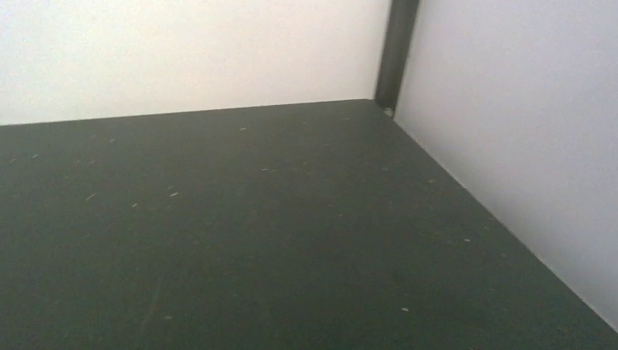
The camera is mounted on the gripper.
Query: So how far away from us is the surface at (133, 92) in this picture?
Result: 46.3 centimeters from the camera.
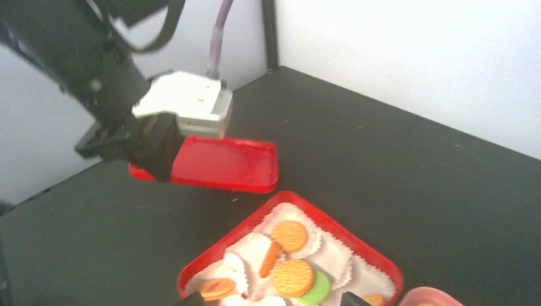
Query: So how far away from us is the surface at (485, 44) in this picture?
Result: 45.3 centimeters from the camera.
